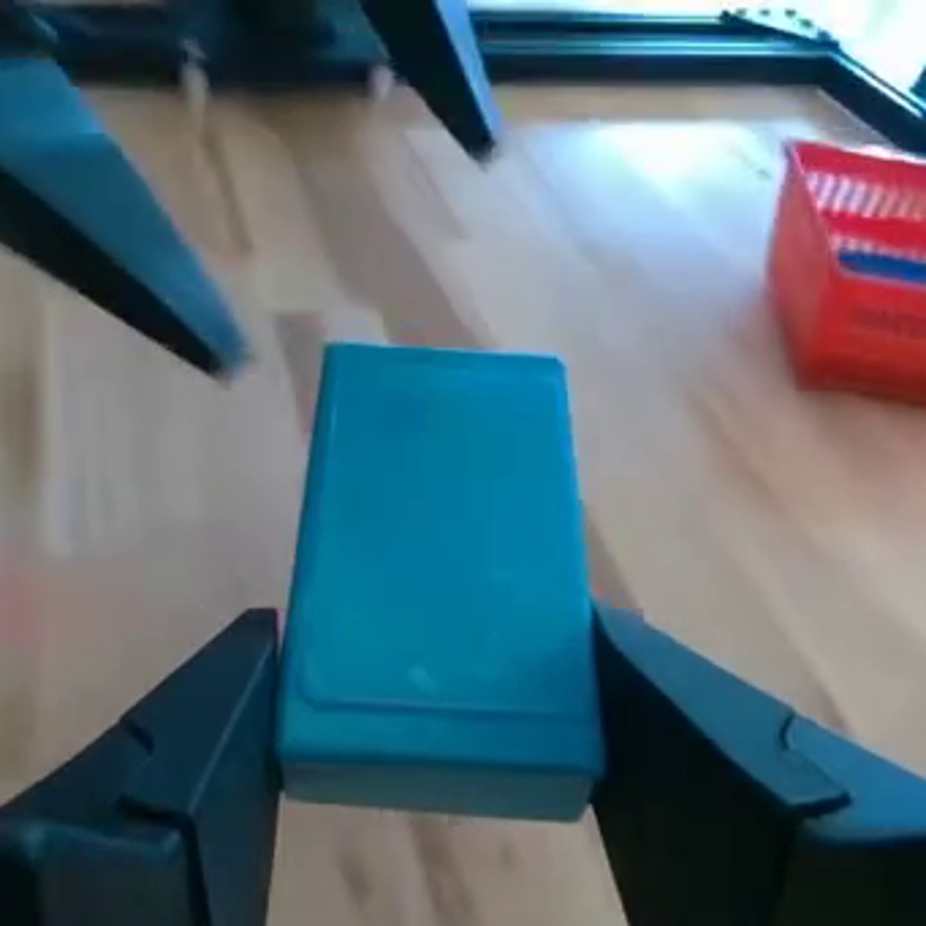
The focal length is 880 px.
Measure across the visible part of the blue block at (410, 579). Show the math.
Physical span ≈ 3.3 cm
Opposite edges: (295, 573), (588, 590)
Apparent span = √((588 − 295)² + (590 − 573)²) = 293 px
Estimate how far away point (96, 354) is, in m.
0.327
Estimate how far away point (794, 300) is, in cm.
36.3
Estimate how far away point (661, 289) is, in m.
0.397
